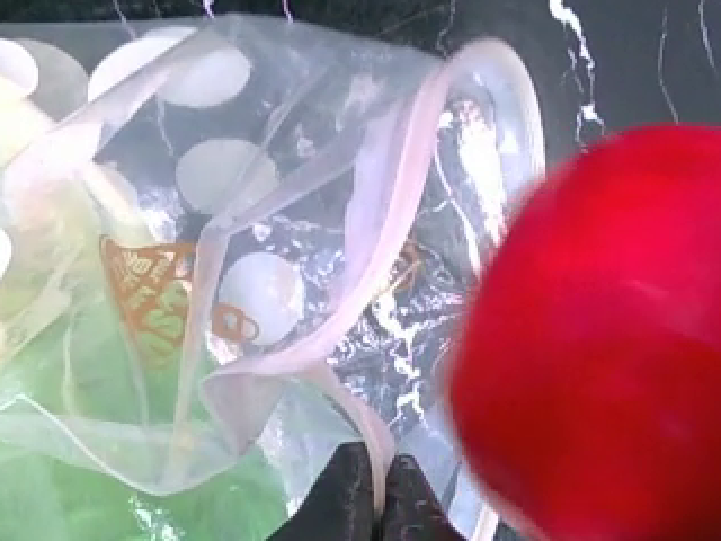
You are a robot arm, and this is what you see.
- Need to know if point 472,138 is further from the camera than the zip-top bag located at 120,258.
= Yes.
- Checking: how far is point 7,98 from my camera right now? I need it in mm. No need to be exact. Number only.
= 230
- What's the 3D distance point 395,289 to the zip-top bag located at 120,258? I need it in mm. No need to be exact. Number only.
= 98
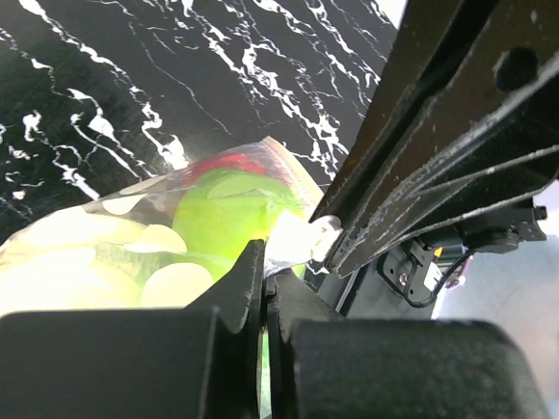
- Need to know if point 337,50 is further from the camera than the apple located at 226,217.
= Yes.
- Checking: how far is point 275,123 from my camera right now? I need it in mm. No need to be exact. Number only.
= 397
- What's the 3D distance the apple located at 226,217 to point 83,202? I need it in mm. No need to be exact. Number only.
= 168
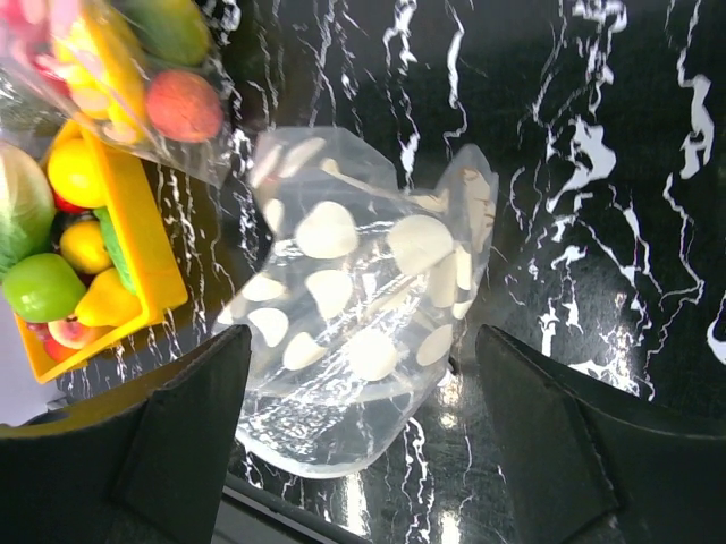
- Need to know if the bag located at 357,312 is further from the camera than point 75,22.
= No.
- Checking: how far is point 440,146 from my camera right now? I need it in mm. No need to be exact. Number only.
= 322
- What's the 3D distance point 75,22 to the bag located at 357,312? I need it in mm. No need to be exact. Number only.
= 309
